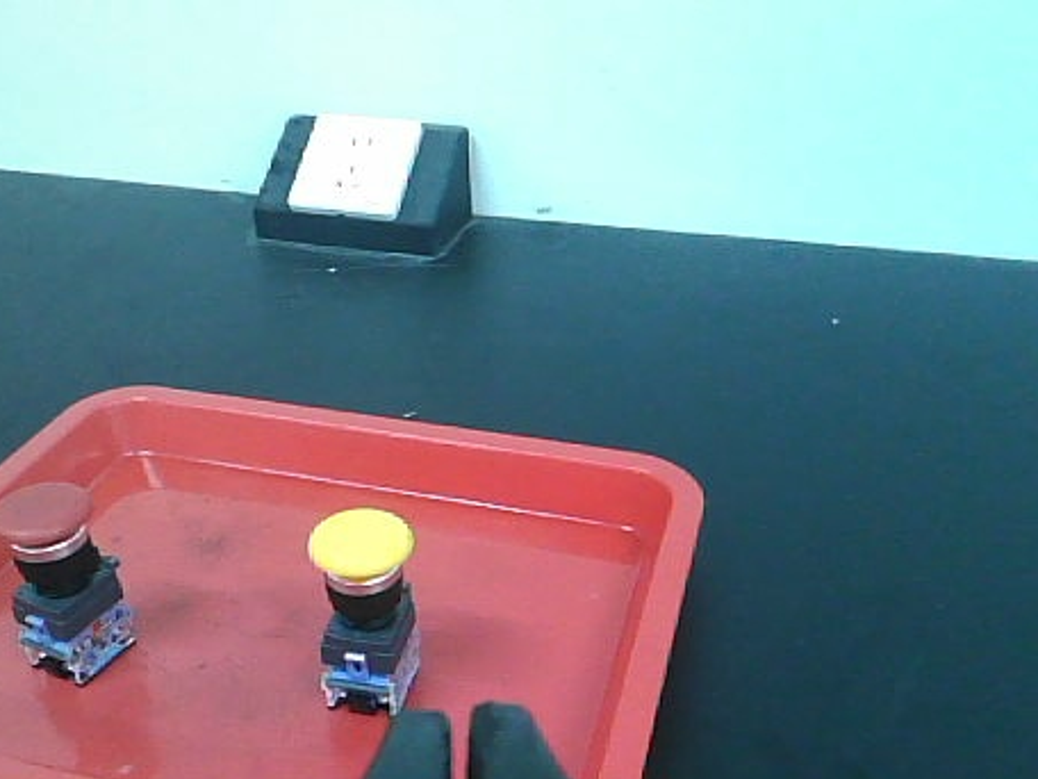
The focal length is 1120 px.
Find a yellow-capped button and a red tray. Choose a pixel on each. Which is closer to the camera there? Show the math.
Yellow-capped button: at (358, 545), depth ≈ 41.1 cm
Red tray: at (552, 563), depth ≈ 52.3 cm
Compare the depths: 41.1 < 52.3
Closer to the camera: yellow-capped button
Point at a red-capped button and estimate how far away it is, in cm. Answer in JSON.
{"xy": [39, 513], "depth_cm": 43.2}
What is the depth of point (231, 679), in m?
0.463
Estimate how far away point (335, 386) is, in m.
0.673
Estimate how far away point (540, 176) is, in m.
0.861
